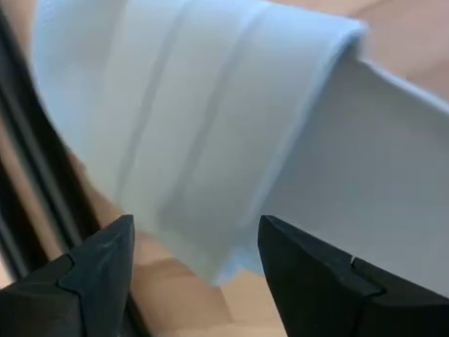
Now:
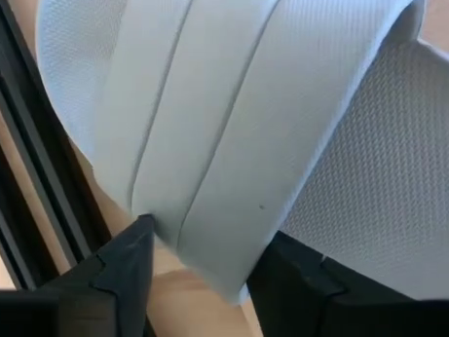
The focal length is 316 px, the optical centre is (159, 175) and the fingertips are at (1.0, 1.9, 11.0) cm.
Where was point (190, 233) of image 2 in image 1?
[176, 223]
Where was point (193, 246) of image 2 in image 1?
[179, 235]
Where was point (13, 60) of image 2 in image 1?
[8, 65]
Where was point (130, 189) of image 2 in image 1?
[120, 182]
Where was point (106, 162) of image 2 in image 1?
[98, 161]
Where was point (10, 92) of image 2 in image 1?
[5, 95]
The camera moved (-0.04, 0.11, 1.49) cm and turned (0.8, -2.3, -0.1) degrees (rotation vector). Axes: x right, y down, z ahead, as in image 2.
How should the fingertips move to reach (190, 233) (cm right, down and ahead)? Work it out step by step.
In image 1: (176, 223)
Lens distortion: small
With the camera's turn undone = (176, 223) rotated by (-0.8, 2.3, 0.1) degrees = (189, 228)
Parallax in y = 228 - 233 = -5 px, too small to triangulate
Depth by eye ~ 9.9 cm
Right of the camera = (x - centre x) * depth / focal length = (190 - 159) * 9.9 / 316 = 1.0 cm
Down from the camera = (y - centre y) * depth / focal length = (233 - 175) * 9.9 / 316 = 1.8 cm
From the fingertips = (right, down, depth) - fingertips = (1.0, 1.8, 9.9) - (1.0, 1.9, 11.0) = (0.0, -0.1, -1.1) cm
Would the fingertips close on that exact spot? yes
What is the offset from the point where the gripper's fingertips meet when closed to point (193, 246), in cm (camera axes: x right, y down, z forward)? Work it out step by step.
In image 1: (179, 235)
Lens distortion: small
With the camera's turn undone = (179, 235) rotated by (-0.8, 2.3, 0.1) degrees = (192, 240)
Parallax in y = 240 - 246 = -6 px, too small to triangulate
Depth by eye ~ 9.9 cm
Right of the camera = (x - centre x) * depth / focal length = (193 - 159) * 9.9 / 316 = 1.1 cm
Down from the camera = (y - centre y) * depth / focal length = (246 - 175) * 9.9 / 316 = 2.2 cm
From the fingertips = (right, down, depth) - fingertips = (1.1, 2.2, 9.9) - (1.0, 1.9, 11.0) = (0.1, 0.3, -1.1) cm
Would the fingertips close on that exact spot? yes
